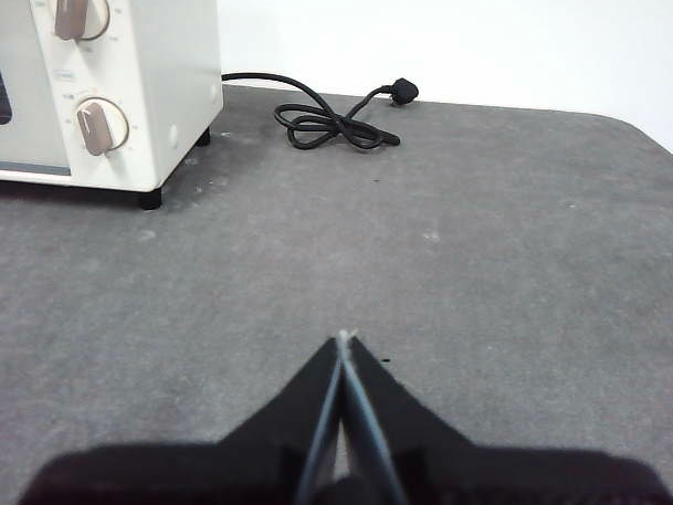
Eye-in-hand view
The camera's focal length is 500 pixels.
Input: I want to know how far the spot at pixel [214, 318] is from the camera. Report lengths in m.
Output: 0.313 meters.
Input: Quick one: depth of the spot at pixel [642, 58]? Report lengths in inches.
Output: 26.7 inches.
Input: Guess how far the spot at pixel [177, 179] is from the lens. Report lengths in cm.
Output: 46.7 centimeters.
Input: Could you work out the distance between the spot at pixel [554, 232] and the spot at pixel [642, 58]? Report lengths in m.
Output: 0.417 meters.
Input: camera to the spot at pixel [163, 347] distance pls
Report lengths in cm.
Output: 29.0 centimeters.
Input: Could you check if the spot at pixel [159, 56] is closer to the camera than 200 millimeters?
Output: No.
